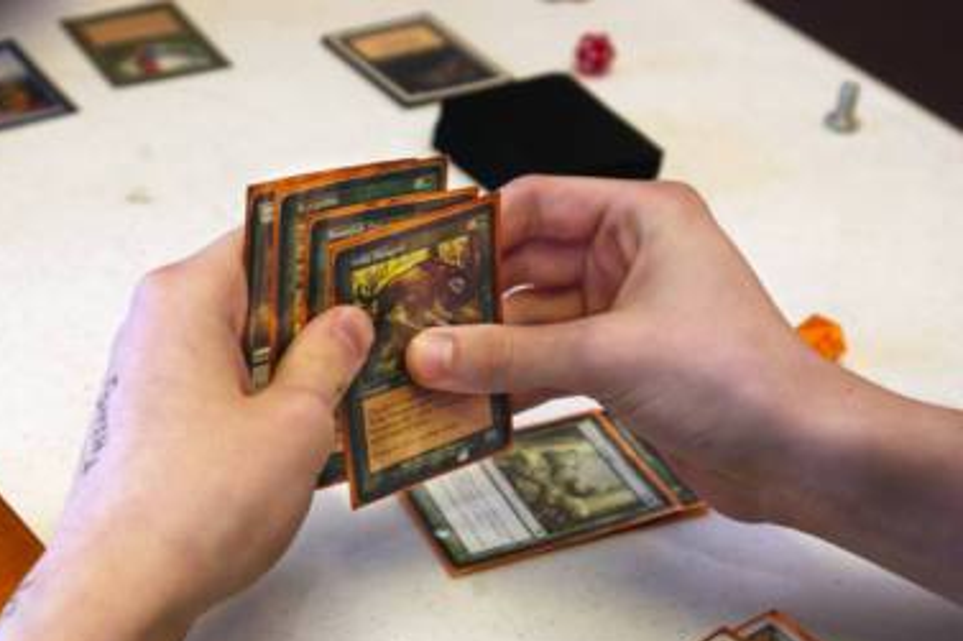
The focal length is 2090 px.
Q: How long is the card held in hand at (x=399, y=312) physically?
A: Roughly 3.3 inches
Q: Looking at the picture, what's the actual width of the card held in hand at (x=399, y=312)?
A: Roughly 2.3 inches
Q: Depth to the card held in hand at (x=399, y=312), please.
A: Roughly 24.2 inches
